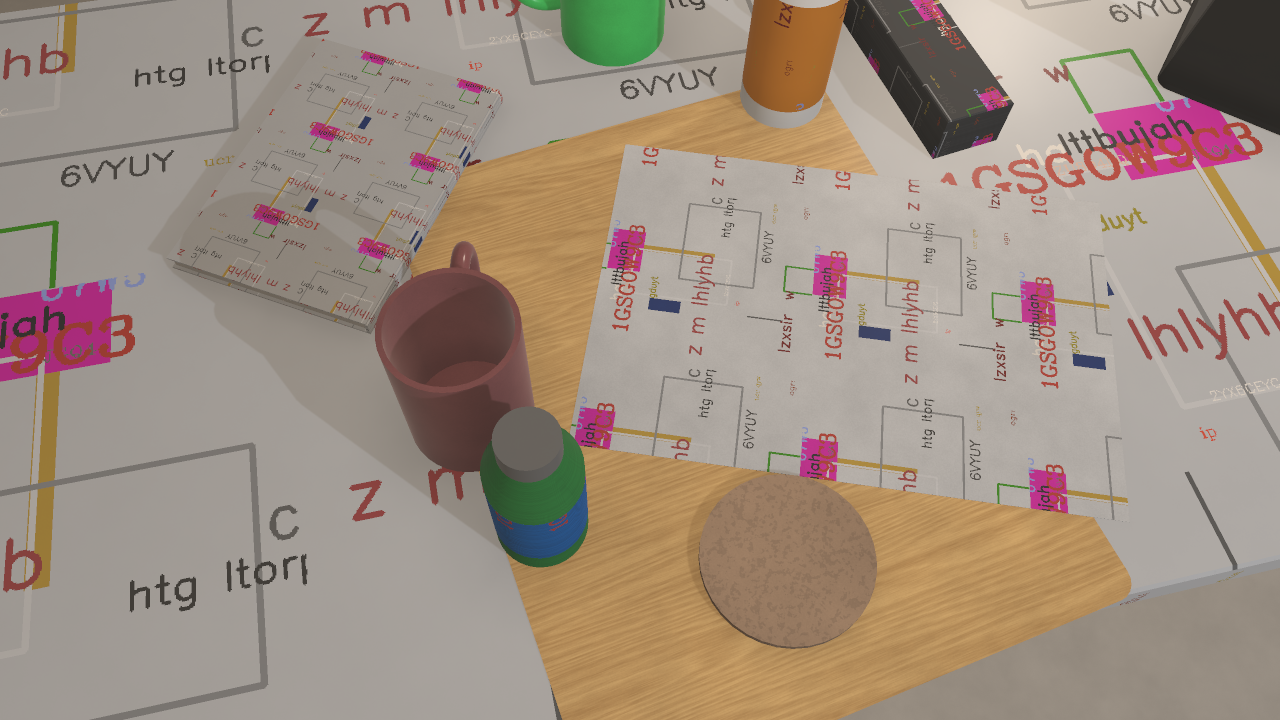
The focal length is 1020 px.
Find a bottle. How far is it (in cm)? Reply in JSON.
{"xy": [535, 487], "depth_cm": 44.2}
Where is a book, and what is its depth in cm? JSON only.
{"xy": [339, 185], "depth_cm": 61.6}
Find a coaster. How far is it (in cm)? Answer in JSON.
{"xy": [787, 561], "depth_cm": 51.5}
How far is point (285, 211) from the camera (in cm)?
60.6
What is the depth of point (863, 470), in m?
0.544
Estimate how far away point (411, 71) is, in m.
0.662
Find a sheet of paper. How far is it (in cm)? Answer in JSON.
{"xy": [856, 332], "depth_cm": 58.5}
